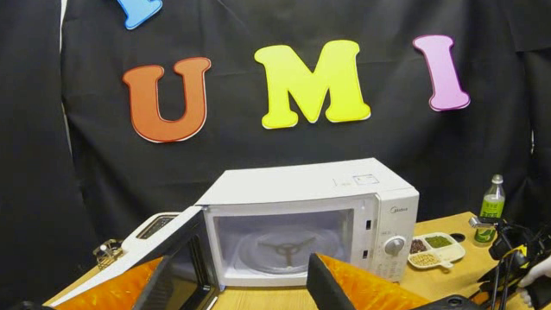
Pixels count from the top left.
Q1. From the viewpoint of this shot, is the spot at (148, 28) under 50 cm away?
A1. no

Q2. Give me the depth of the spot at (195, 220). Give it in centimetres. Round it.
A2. 44 cm

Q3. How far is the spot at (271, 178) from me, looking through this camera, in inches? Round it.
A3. 23 in

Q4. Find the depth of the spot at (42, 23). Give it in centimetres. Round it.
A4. 61 cm

